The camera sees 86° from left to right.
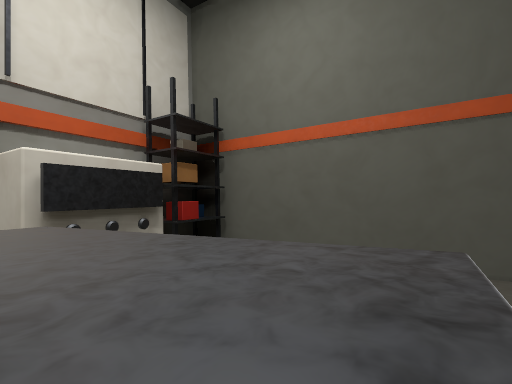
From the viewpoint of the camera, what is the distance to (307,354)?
0.667 feet

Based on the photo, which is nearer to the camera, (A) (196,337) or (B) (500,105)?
(A) (196,337)

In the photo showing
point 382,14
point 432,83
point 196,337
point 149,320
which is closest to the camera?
point 196,337

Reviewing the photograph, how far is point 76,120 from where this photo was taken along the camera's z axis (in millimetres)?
3470

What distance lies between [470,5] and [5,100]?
5330 mm

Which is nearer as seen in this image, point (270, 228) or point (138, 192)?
point (138, 192)

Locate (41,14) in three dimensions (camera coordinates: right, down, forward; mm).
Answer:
(-2520, -2085, 3207)

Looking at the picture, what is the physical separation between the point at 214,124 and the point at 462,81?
11.765ft

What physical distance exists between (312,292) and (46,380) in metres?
0.260

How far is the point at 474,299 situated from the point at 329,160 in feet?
12.602

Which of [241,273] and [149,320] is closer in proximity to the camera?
[149,320]

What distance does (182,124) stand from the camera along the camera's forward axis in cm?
446.9

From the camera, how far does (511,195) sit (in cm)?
298.4

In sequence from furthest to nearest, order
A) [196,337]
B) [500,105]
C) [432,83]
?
[432,83] → [500,105] → [196,337]

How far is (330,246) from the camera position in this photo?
0.649 m

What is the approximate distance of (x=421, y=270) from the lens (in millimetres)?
422

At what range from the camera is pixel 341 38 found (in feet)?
12.909

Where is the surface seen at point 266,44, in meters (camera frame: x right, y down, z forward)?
(0.176, -2.466, 4.563)

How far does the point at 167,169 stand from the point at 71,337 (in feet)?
13.661

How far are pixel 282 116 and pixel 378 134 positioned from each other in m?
1.488

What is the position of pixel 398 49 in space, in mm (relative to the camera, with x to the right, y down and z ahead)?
(1858, -1858, 3560)

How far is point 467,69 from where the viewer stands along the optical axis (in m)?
3.191

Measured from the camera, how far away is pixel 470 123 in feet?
10.406
